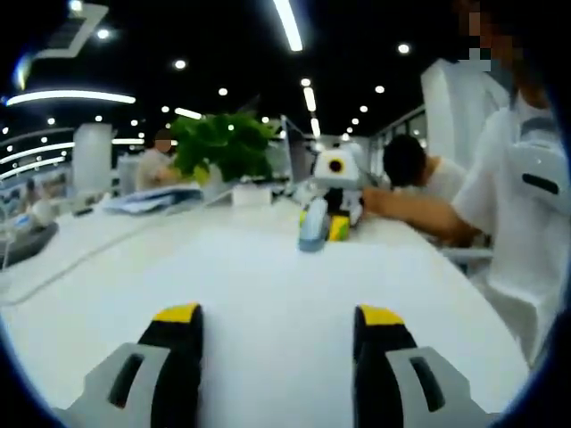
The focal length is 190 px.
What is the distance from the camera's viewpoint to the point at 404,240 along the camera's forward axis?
0.842 ft

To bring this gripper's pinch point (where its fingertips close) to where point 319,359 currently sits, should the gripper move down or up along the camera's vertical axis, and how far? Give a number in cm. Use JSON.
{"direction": "down", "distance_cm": 2.5}

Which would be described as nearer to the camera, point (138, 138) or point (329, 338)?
point (329, 338)

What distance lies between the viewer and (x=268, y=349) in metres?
0.09

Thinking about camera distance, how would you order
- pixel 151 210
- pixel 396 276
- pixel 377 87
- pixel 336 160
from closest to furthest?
pixel 396 276 → pixel 336 160 → pixel 151 210 → pixel 377 87

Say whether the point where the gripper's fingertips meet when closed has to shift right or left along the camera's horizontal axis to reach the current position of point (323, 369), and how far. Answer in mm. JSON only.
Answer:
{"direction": "right", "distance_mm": 22}

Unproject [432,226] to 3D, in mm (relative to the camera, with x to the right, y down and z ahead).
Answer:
(306, 11, 313)

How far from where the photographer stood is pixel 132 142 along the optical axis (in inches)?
148.70

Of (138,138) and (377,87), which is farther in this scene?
(138,138)

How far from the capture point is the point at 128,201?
42.6 centimetres

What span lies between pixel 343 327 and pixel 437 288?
0.361ft

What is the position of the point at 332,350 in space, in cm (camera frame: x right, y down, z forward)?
(2.7, 7.4, 8.8)

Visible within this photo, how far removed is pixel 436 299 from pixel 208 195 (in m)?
0.59

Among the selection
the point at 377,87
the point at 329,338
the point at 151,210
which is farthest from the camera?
the point at 377,87

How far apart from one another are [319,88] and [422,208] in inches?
169.39

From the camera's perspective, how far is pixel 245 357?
84mm

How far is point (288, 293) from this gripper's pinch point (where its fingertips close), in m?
0.02

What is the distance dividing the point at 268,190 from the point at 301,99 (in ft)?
15.26

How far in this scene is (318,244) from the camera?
0.721 feet

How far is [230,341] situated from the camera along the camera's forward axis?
0.309 feet

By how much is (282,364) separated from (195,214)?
37.4 centimetres

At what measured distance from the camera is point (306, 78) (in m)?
3.05

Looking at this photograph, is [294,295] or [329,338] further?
[294,295]

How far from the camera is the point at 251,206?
46.3 cm

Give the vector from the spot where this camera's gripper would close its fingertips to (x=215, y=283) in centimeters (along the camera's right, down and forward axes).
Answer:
(-5.9, 0.4, 2.9)

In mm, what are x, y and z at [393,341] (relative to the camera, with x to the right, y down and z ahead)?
(49, 55, 63)

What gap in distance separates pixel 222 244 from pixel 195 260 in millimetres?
52
